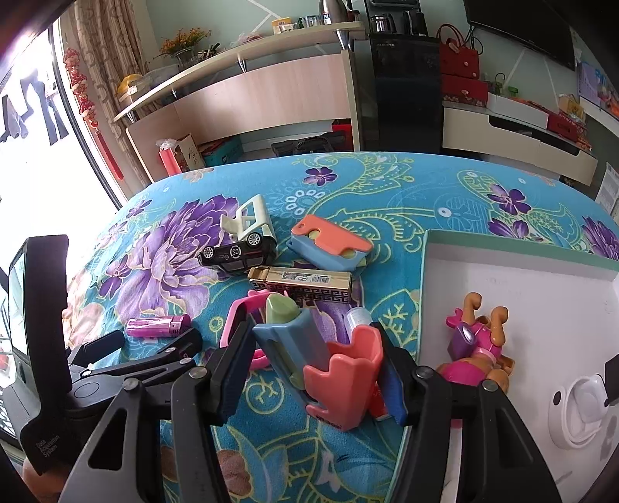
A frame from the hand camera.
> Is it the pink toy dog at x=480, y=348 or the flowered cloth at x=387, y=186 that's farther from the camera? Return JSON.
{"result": "flowered cloth"}
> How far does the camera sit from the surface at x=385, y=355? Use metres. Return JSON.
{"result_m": 0.091}
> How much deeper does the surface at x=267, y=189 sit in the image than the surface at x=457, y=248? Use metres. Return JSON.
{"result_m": 0.132}
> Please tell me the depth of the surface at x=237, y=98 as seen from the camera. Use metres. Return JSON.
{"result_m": 1.146}
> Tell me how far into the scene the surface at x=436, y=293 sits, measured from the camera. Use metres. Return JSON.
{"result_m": 0.162}
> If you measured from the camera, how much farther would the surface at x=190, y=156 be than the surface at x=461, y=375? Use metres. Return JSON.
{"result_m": 1.115}
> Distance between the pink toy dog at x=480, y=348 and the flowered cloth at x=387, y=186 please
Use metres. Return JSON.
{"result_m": 0.205}
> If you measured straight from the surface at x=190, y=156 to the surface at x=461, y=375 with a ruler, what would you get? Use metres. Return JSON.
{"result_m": 1.544}
